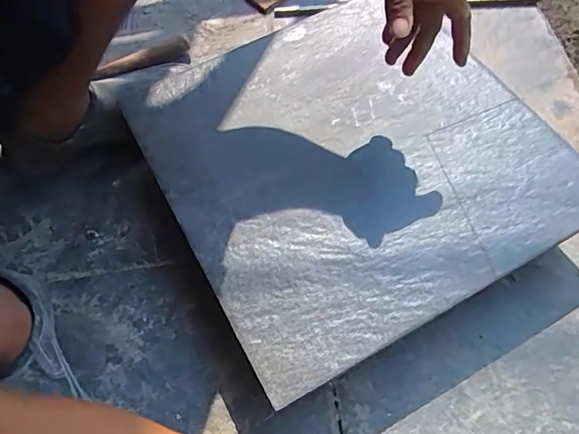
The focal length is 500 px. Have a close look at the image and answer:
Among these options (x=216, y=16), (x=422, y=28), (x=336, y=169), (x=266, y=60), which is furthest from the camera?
(x=216, y=16)

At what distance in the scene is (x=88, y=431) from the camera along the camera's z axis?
0.283 m

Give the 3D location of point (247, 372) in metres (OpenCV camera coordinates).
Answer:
(-0.044, 0.162, 0.525)

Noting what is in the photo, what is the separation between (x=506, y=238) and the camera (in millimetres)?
493

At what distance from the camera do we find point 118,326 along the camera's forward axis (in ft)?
1.796

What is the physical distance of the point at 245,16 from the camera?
2.570 feet

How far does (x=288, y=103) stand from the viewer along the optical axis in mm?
586

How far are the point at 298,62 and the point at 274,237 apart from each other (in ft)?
0.800

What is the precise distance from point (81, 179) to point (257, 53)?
276 millimetres

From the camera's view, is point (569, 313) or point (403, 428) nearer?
point (403, 428)

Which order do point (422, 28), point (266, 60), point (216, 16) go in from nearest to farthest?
1. point (422, 28)
2. point (266, 60)
3. point (216, 16)

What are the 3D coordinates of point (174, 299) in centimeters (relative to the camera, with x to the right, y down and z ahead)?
(-12.8, 9.1, 55.7)

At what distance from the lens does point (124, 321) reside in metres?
0.550

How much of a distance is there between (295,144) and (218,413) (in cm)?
29.1

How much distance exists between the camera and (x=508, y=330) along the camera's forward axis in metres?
0.524

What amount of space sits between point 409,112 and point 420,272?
0.196 m

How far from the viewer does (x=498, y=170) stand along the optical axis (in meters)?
0.531

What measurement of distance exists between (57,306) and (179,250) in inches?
5.81

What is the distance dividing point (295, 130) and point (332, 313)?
21.7 centimetres

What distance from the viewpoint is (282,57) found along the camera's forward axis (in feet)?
2.033

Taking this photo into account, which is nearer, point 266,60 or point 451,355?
point 451,355

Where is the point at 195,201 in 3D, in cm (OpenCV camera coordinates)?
(-9.6, -1.6, 51.5)

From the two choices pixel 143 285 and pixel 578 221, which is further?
pixel 143 285
